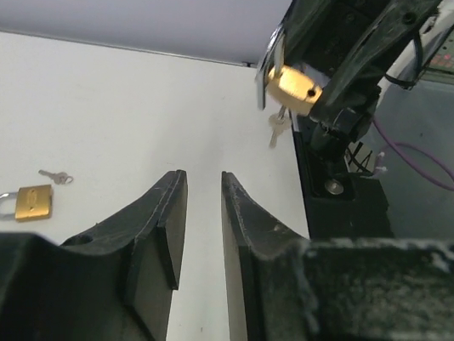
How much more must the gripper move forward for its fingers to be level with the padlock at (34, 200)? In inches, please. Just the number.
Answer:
4.9
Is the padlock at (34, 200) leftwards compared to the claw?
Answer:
yes
